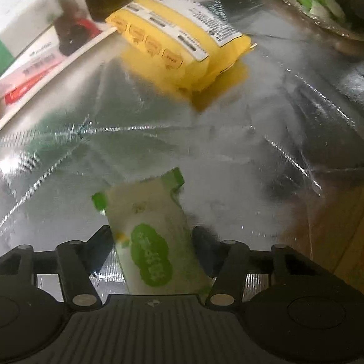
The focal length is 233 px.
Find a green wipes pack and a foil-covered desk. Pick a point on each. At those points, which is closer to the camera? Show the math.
Green wipes pack: pixel (155, 234), depth ≈ 13.4 cm
Foil-covered desk: pixel (264, 156), depth ≈ 17.9 cm
Compare the depths: 13.4 < 17.9
Closer to the camera: green wipes pack
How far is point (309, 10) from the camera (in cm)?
20.6
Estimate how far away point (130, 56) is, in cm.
22.3
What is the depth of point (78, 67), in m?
0.23
